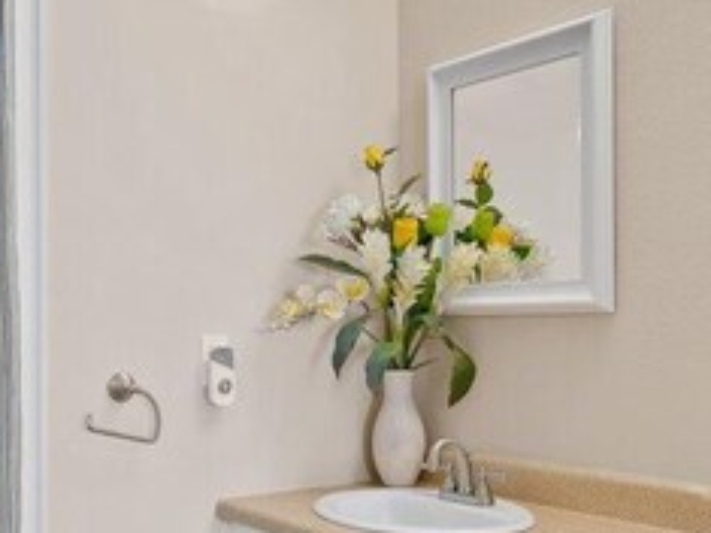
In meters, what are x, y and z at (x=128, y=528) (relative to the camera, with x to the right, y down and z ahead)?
(-0.49, 0.57, 1.85)

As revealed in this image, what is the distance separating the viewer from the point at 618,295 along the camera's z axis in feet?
6.04

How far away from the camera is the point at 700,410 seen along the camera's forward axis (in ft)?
5.51

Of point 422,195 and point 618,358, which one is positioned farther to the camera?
point 422,195

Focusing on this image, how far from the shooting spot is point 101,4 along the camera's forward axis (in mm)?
1896

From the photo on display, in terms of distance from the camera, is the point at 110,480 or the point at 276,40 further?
the point at 276,40

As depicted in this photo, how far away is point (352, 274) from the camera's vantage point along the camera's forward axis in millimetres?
2200

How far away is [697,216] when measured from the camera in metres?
1.72

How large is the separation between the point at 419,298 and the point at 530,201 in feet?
1.14

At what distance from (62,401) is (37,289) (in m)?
0.23

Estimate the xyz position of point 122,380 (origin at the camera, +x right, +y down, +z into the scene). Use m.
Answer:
(-0.50, 0.25, 1.86)

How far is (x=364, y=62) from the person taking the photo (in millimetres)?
2367

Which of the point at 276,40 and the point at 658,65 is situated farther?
the point at 276,40

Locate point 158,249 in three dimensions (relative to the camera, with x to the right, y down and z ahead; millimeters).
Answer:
(-436, -31, 1947)

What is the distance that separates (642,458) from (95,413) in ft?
3.75

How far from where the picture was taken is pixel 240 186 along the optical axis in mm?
2092

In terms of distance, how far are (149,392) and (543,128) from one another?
1068mm

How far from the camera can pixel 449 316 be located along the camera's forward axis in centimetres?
223

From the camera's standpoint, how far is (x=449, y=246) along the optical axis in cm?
215

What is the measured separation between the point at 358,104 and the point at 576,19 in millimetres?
621

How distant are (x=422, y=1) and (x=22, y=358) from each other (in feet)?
4.49
